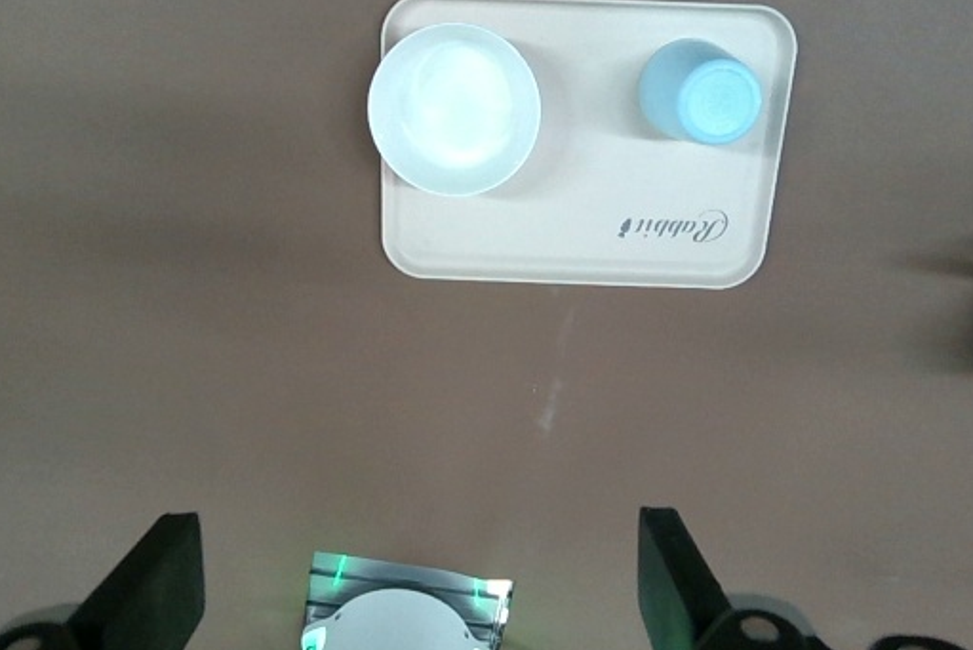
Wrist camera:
Q: Give the sideways, vertical and forward/back distances from the fingertips to the light blue cup located at (x=699, y=94). No need to be exact. Write numbers in words.
A: Sixteen centimetres to the right; thirteen centimetres up; thirty-two centimetres forward.
